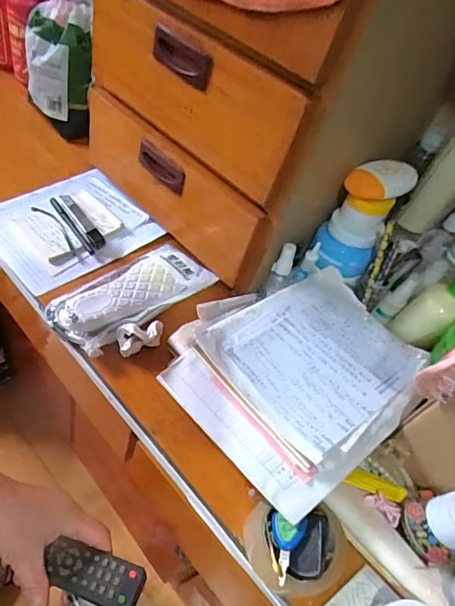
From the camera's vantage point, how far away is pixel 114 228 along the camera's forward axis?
729mm

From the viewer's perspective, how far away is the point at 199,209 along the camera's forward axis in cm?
72.3

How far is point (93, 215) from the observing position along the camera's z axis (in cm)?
74.0

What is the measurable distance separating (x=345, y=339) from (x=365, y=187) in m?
0.191

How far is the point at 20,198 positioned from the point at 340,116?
0.513 metres

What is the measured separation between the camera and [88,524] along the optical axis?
1.054 ft

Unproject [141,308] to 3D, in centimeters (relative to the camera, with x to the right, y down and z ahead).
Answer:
(-12.9, 1.5, 59.0)

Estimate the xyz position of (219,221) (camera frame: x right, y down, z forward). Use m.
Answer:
(-0.029, -0.111, 0.698)

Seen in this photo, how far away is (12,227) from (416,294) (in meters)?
0.613

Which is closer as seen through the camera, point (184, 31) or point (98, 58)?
point (184, 31)

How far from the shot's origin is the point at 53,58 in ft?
2.712

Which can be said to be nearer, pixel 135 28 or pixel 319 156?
pixel 319 156

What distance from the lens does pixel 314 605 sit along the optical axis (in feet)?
1.364

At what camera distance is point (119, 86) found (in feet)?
2.405

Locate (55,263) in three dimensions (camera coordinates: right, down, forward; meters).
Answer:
(-0.278, -0.056, 0.643)

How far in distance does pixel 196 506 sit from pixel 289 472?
0.109 metres

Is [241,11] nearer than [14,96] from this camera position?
Yes

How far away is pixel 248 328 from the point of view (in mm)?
534

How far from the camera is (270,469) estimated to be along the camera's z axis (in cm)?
44.9

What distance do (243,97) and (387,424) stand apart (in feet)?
1.366

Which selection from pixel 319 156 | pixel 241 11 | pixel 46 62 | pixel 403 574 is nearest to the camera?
pixel 403 574

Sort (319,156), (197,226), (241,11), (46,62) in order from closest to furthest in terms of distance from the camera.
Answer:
(241,11)
(319,156)
(197,226)
(46,62)

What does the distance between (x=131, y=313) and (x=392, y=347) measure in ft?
1.115
